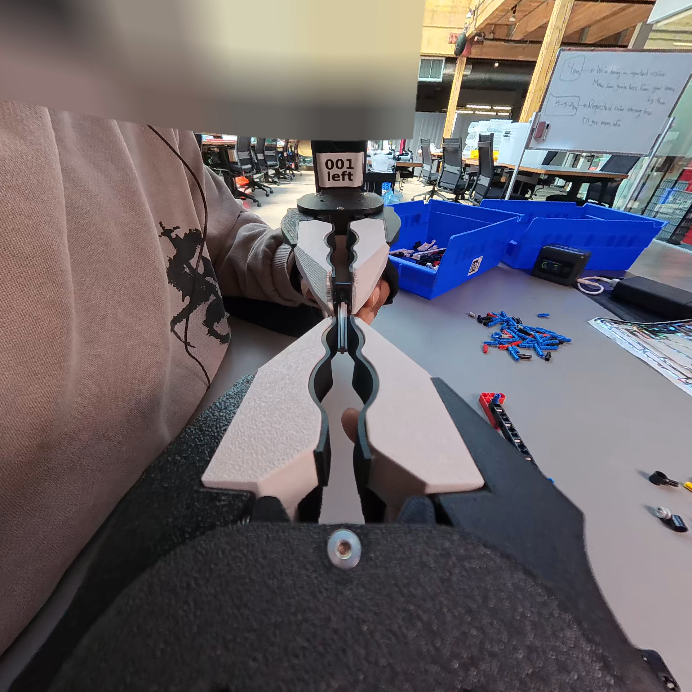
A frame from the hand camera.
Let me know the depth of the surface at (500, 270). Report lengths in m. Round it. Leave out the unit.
0.59
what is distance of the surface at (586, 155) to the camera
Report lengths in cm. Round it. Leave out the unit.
399
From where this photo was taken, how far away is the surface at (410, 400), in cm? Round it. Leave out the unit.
9
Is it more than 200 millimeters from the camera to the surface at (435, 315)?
yes
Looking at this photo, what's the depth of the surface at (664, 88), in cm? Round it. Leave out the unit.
209
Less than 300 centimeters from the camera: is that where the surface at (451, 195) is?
no
